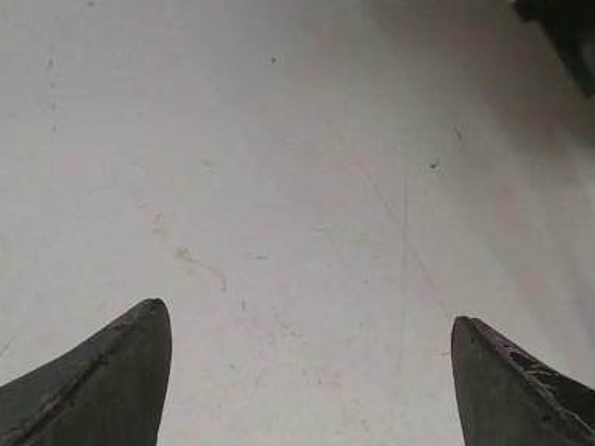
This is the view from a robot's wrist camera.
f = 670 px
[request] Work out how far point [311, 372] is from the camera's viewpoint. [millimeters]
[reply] 455 mm
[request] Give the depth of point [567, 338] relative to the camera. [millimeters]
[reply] 576 mm
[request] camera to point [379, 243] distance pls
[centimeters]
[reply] 51.6 cm
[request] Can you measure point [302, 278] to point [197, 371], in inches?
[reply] 4.0 in
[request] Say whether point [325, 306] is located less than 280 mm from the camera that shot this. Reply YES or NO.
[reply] NO
